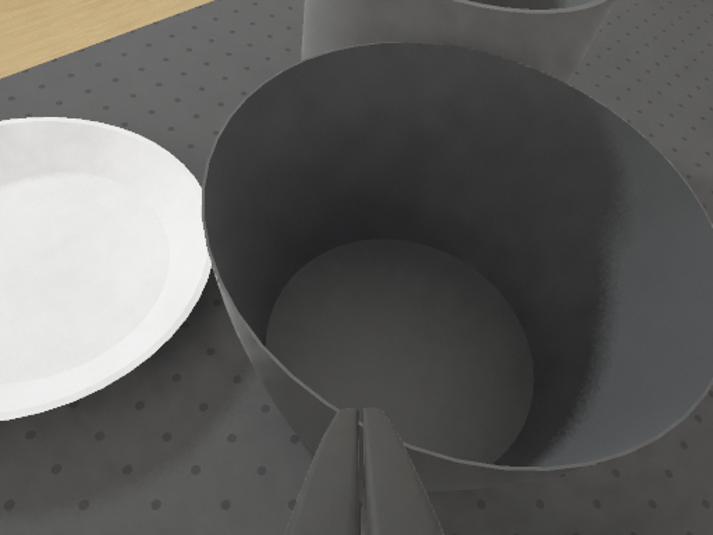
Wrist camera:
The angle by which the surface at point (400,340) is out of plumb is 90 deg.
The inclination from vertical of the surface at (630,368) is 11 deg.
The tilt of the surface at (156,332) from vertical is 50 deg.
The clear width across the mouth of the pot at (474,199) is 21.5cm.
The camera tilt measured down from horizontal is 54 deg.
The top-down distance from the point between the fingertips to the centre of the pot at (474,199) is 11.2cm.
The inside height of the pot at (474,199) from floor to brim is 13.3cm.
